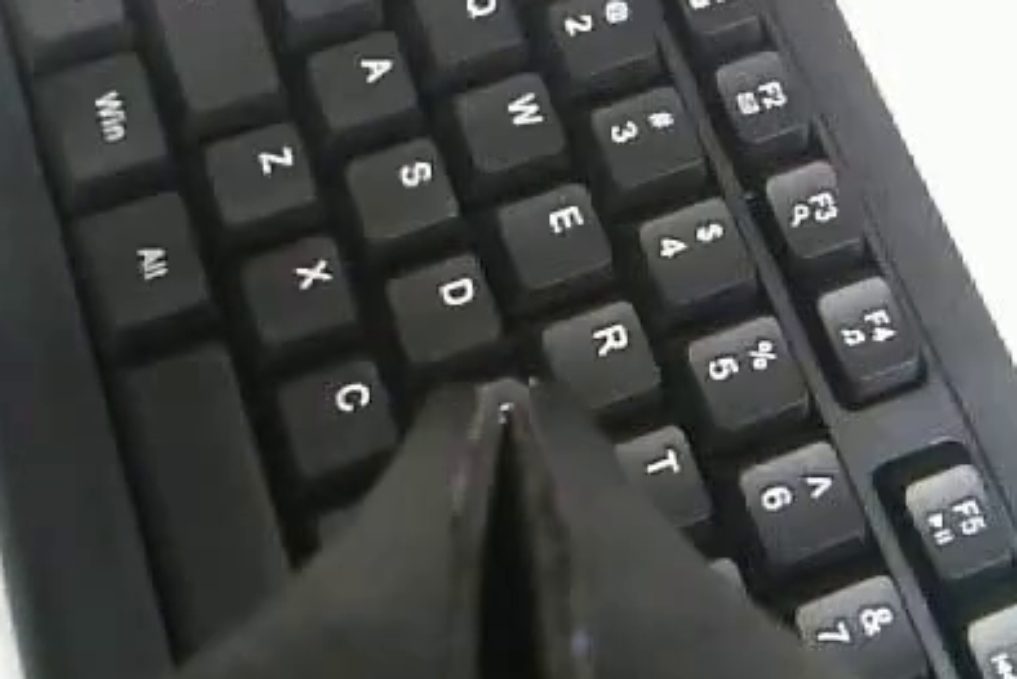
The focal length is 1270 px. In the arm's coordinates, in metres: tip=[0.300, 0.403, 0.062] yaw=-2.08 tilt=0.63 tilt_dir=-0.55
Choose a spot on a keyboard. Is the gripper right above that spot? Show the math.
Keyboard: pixel (473, 81)
Spot straight below the gripper: (471, 541)
Gap right in the image ≈ -0.001 m
Gap up in the image ≈ 0.068 m
Image right, in the arm's axes = (cos(yaw), sin(yaw)) = (cos(-2.08), sin(-2.08)) = (-0.487, -0.873)
Image up, in the arm's axes = (-sin(yaw), cos(yaw)) = (0.873, -0.487)
Move = gap right × image right + gap up × image up = -0.001 × (-0.487, -0.873) + 0.068 × (0.873, -0.487) = (0.060, -0.032) m
Goal = tip + move = (0.300, 0.403) + (0.060, -0.032) = (0.360, 0.371) m
Length of the move = √(0.060² + (-0.032)²) = 0.068 m
Lined up (within 0.02 m)? 0.068 ≥ 0.02, so no
